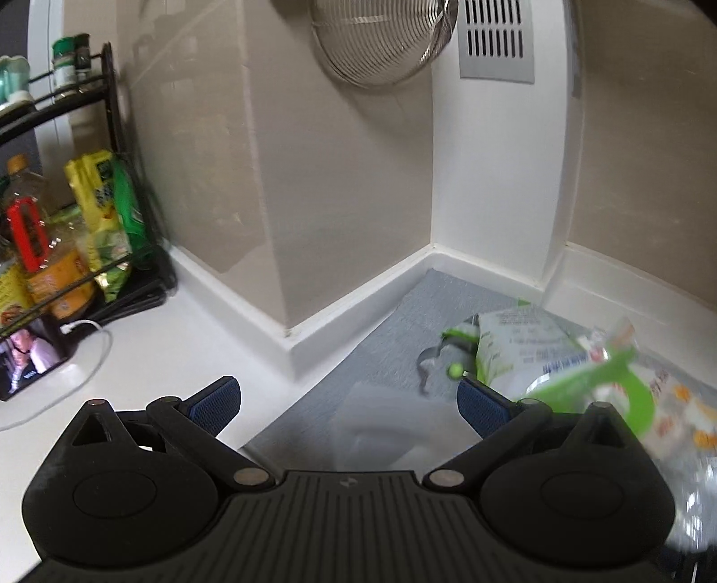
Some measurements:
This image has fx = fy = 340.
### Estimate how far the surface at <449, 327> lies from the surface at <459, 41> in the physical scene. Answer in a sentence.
My estimate is 30.6cm.

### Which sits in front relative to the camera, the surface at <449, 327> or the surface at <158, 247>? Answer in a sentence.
It looks like the surface at <449, 327> is nearer.

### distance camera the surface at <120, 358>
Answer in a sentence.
Its depth is about 35.7cm.

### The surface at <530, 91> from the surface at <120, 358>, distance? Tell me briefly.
Looks like 56.3cm.

